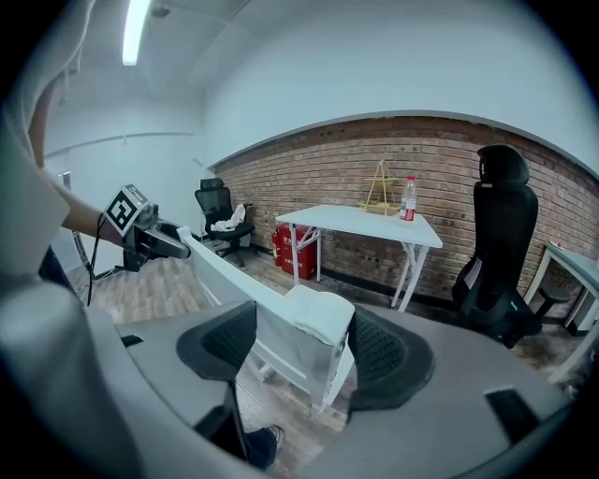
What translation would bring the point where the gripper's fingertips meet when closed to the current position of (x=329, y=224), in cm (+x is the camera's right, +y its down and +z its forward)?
(14.2, -10.5, 53.5)

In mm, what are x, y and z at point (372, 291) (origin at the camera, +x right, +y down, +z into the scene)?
(669, 518, 1180)

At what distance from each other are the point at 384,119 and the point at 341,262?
4.063 feet

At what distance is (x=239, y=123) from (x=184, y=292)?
2.067 m

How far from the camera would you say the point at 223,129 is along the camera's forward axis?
5.416 feet

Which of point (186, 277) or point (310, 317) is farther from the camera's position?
point (186, 277)

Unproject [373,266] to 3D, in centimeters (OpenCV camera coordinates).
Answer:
(63.2, 26.5, 113.0)

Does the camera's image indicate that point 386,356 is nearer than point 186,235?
Yes

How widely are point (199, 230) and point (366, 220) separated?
2.933m

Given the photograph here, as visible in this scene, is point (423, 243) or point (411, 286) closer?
point (423, 243)

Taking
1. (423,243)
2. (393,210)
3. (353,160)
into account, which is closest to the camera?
(423,243)

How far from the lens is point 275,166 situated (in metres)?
1.455

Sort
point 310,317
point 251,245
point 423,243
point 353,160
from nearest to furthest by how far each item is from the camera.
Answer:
1. point 310,317
2. point 423,243
3. point 353,160
4. point 251,245

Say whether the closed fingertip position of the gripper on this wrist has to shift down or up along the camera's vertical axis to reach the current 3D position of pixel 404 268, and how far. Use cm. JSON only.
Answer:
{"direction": "down", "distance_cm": 18.4}

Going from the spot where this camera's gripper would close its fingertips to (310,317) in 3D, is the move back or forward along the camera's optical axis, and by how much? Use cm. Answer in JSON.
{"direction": "back", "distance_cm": 2.5}

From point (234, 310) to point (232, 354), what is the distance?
0.028 meters

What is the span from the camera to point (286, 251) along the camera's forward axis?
143.7 cm

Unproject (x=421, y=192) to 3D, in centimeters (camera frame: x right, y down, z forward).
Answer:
(82.3, -29.4, 77.1)

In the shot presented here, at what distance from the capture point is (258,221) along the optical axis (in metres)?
1.890

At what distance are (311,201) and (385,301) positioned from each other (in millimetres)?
1124

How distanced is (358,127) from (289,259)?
132.7 cm

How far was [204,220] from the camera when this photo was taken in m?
2.481

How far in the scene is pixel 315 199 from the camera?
1.289 meters

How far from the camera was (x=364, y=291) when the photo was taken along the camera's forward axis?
3.945 ft

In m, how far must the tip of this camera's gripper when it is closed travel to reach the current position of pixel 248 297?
0.037

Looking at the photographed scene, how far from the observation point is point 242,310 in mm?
81

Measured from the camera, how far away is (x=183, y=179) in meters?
2.077
